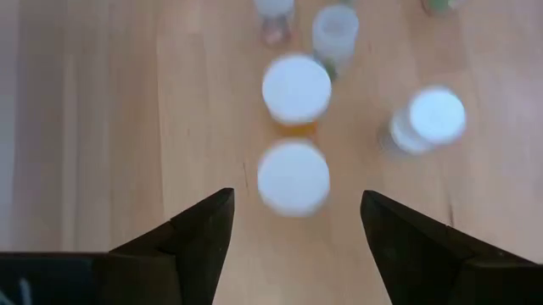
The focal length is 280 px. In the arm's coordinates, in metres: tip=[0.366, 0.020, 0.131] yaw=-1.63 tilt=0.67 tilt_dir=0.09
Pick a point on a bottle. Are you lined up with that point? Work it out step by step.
Bottle: pixel (294, 176)
Spot straight below the gripper: (304, 224)
Error right in the picture ≈ -0.005 m
Error up in the picture ≈ 0.027 m
Picture right, in the arm's axes = (cos(yaw), sin(yaw)) = (cos(-1.63), sin(-1.63)) = (-0.059, -0.998)
Picture up, in the arm's axes = (-sin(yaw), cos(yaw)) = (0.998, -0.059)
Move = error right × picture right + error up × picture up = -0.005 × (-0.059, -0.998) + 0.027 × (0.998, -0.059) = (0.027, 0.003) m
New position = tip + move = (0.366, 0.020) + (0.027, 0.003) = (0.393, 0.023) m
Distance to move = √(0.027² + 0.003²) = 0.027 m
Lined up (within 0.02 m)? 0.027 ≥ 0.02, so no
